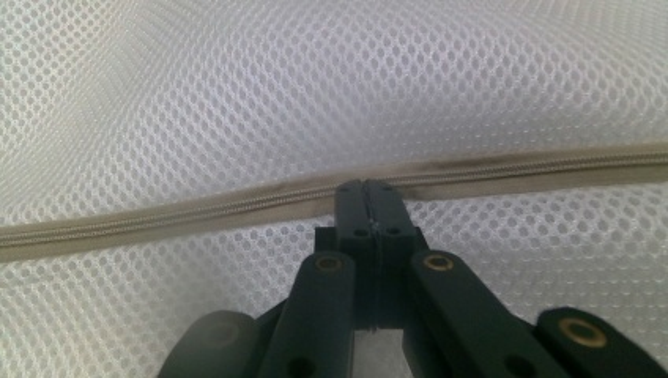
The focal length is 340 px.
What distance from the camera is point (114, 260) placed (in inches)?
5.10

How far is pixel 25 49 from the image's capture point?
181mm

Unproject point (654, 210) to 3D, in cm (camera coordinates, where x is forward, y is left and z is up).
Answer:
(10.2, -9.6, -0.6)

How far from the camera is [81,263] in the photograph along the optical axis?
13.0 cm

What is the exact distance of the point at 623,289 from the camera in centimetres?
9.7

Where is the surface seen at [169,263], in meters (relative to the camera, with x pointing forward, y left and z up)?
(0.127, 0.061, -0.028)

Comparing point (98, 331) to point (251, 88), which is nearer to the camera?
point (98, 331)

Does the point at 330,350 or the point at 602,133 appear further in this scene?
the point at 602,133

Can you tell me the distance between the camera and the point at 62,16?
0.186 m

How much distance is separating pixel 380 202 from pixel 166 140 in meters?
0.108

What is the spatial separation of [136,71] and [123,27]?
0.110ft

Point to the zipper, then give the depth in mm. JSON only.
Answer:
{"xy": [504, 169], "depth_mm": 117}

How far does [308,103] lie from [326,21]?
44mm

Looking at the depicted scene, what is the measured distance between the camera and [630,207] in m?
0.103

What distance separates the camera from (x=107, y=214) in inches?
5.57

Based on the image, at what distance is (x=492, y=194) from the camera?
4.65 inches

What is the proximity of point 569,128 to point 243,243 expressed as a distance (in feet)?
0.410

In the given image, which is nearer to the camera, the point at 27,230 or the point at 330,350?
the point at 330,350
